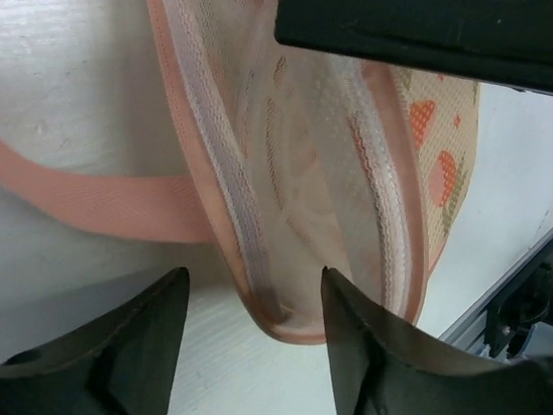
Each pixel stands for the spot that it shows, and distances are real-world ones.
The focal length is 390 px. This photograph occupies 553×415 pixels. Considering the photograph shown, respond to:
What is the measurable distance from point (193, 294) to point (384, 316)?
3.45 inches

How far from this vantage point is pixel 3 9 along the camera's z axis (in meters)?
0.100

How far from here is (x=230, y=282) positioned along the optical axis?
169mm

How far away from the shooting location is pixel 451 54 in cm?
6.1

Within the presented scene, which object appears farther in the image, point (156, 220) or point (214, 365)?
point (214, 365)

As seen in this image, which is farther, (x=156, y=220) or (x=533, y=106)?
(x=533, y=106)

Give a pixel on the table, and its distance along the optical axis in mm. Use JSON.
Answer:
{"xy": [44, 74], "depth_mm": 109}

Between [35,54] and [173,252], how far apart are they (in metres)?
0.077

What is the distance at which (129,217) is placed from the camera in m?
0.127

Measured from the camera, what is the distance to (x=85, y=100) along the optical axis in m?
0.117

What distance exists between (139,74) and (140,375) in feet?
0.291

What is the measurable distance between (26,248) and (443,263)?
0.883 feet

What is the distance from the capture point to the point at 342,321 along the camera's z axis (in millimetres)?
108

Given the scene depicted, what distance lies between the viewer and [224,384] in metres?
0.182

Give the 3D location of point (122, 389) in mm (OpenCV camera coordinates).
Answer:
(-31, 37, 80)

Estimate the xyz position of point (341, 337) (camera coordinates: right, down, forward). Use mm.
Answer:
(18, 36, 108)

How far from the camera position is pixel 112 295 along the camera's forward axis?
0.137 metres

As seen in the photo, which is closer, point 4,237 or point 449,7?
point 449,7
